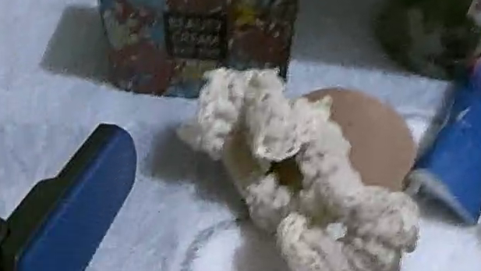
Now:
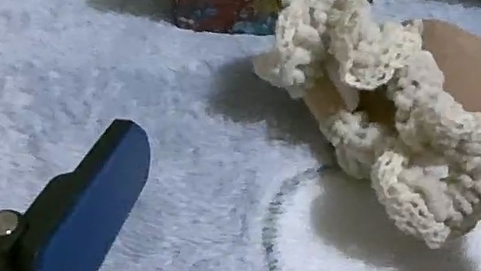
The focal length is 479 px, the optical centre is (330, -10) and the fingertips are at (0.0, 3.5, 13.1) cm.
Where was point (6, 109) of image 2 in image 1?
out of view
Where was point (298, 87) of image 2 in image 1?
[217, 152]
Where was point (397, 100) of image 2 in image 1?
[304, 169]
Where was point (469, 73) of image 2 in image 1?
[374, 142]
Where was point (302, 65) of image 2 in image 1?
[222, 134]
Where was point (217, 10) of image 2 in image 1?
[151, 76]
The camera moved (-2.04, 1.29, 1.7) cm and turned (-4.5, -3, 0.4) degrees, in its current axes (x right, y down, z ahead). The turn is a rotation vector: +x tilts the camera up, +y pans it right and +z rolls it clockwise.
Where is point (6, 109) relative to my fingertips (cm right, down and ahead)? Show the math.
In image 1: out of view, so can't triangulate
Depth by eye: about 12.2 cm
Right of the camera: about -10.2 cm
Down from the camera: about 3.7 cm
From the fingertips = (right, down, depth) - fingertips = (-10.2, 3.7, 12.2) - (0.0, 3.5, 13.1) = (-10.2, 0.2, -0.9) cm
Between the fingers? no
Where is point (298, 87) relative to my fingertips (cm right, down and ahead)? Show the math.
In image 1: (217, 152)
Lens distortion: too large to triangulate
Depth by eye: about 12.6 cm
Right of the camera = (x - centre x) * depth / focal length = (298 - 330) * 12.6 / 479 = -0.8 cm
Down from the camera = (y - centre y) * depth / focal length = (87 - (-10)) * 12.6 / 479 = 2.6 cm
From the fingertips = (right, down, depth) - fingertips = (-0.8, 2.6, 12.6) - (0.0, 3.5, 13.1) = (-0.8, -0.9, -0.5) cm
Between the fingers? yes
